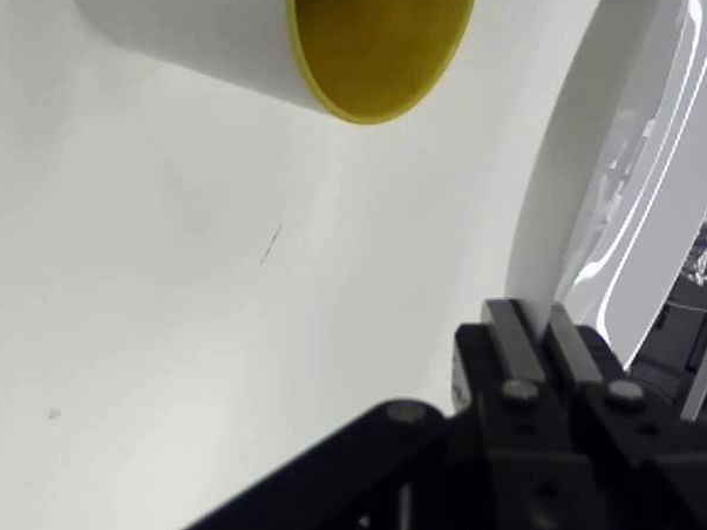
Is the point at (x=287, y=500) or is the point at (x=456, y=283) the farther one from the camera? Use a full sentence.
Seen from the camera, of the point at (x=287, y=500) and the point at (x=456, y=283) the further one is the point at (x=456, y=283).

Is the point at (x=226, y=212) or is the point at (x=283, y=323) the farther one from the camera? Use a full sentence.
Seen from the camera, of the point at (x=226, y=212) and the point at (x=283, y=323) the further one is the point at (x=283, y=323).

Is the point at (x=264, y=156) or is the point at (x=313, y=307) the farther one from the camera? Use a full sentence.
Seen from the camera, of the point at (x=264, y=156) and the point at (x=313, y=307) the further one is the point at (x=313, y=307).

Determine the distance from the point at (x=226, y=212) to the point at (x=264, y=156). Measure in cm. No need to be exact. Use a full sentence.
From the point at (x=226, y=212) to the point at (x=264, y=156) it is 3 cm.

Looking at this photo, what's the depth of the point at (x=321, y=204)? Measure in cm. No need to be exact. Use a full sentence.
The point at (x=321, y=204) has a depth from the camera of 39 cm.

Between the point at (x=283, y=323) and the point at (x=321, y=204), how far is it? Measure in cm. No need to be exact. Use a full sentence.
The distance of the point at (x=321, y=204) from the point at (x=283, y=323) is about 6 cm.

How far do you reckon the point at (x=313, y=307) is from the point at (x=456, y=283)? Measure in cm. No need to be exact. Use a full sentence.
In the real scene, the point at (x=313, y=307) and the point at (x=456, y=283) are separated by 13 cm, point to point.

